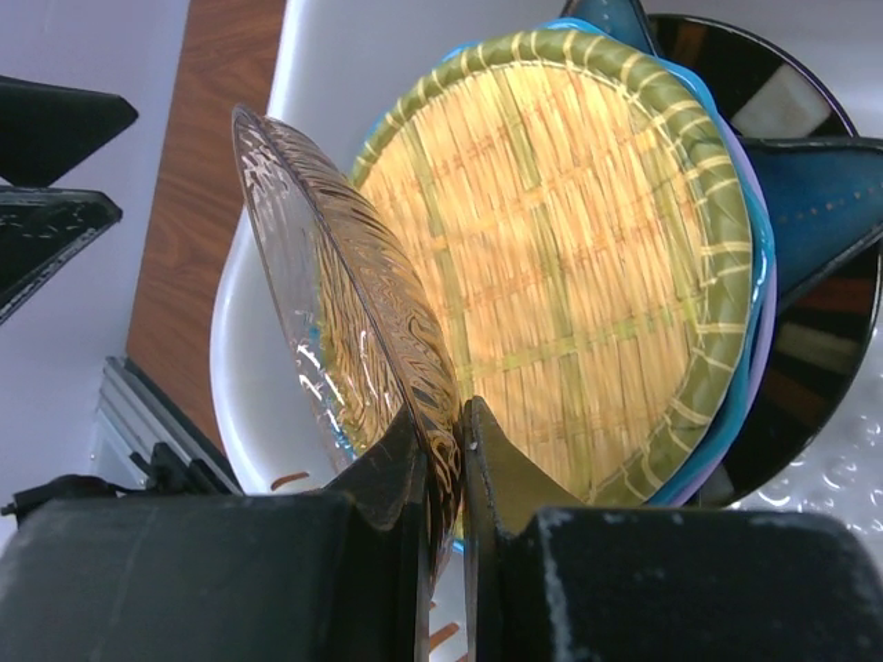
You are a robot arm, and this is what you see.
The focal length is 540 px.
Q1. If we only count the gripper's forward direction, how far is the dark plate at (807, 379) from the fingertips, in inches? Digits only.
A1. 1.1

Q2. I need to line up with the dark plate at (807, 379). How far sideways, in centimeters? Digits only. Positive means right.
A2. 12.5

